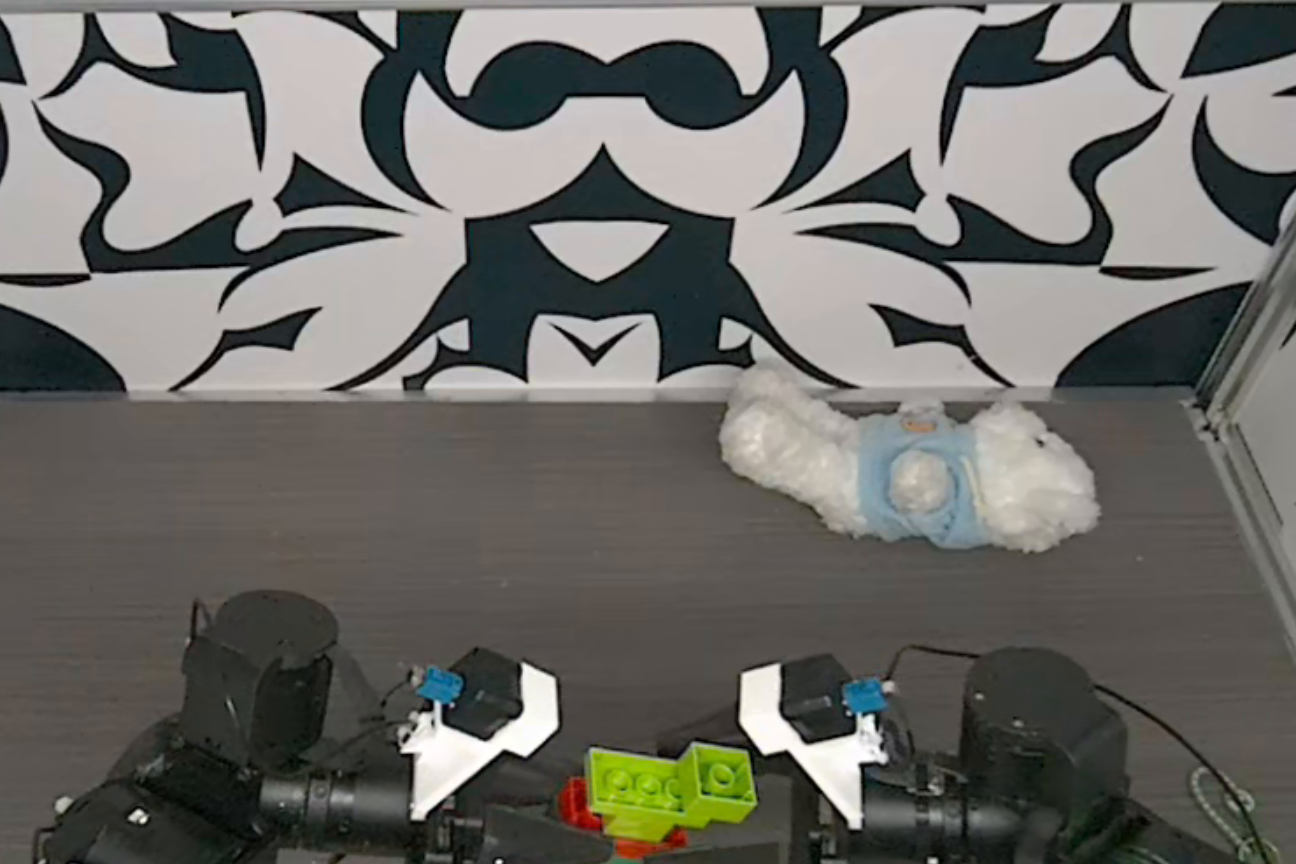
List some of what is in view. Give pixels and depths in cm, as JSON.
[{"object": "white plush toy", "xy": [916, 474], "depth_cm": 101.2}]
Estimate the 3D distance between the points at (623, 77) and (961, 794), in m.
0.631
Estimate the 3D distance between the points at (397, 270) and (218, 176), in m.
0.171
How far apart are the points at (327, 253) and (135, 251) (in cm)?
16.5
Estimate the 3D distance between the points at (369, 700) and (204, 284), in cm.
67.0
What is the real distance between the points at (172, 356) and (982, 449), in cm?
72.2
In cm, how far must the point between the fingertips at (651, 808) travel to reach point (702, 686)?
10.2
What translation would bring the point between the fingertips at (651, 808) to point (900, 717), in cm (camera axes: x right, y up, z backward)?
10.9, 5.8, 7.6
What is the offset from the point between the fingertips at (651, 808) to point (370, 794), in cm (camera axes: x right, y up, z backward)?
-13.9, 1.8, 5.5
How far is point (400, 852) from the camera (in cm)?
64.8
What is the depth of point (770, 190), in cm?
111.4
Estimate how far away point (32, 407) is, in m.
1.251
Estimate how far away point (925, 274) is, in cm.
117.6
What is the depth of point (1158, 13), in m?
0.994
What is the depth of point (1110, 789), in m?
0.607
